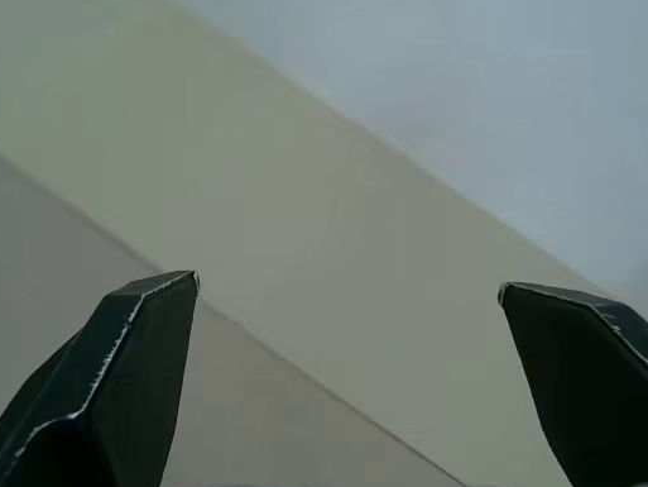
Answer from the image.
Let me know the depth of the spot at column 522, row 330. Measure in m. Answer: about 0.094 m
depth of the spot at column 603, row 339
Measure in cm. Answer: about 7.0 cm
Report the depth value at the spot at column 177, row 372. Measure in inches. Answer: about 3.5 in
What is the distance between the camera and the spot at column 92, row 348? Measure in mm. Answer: about 63 mm
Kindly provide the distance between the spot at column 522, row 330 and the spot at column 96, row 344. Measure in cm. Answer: about 7.4 cm
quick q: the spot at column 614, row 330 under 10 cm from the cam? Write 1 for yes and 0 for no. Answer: 1
